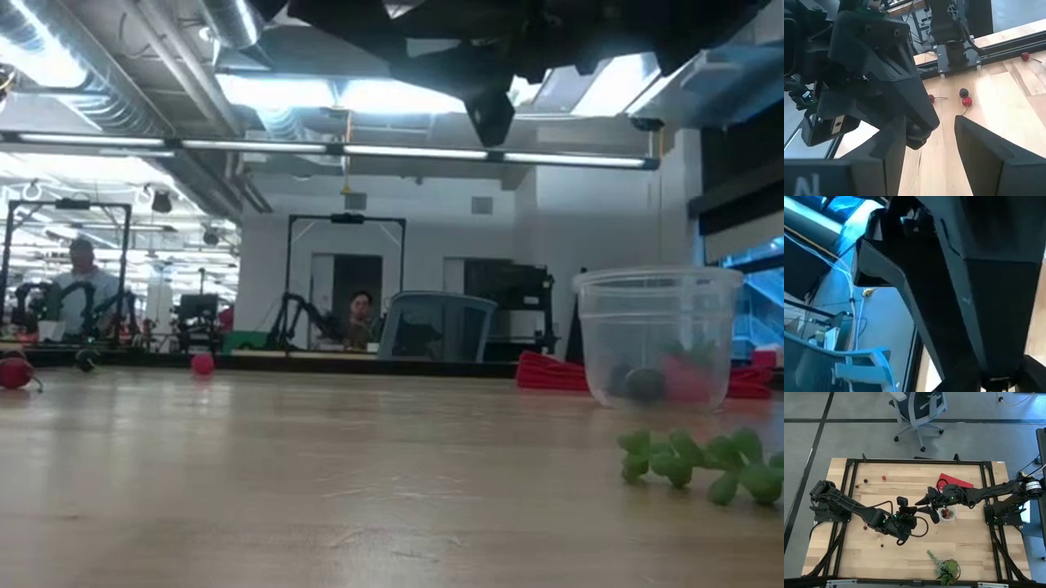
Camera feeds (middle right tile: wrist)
1. How far into the scene is the point at 1033,327, counting from the camera (centimetres)? No need to be exact.
37 centimetres
2. How far is the point at 1008,291 from where the picture was taken (centimetres)? No need to be exact.
9 centimetres
3. Hey, which is nearer the camera, the point at 796,234 or the point at 873,336?
the point at 873,336
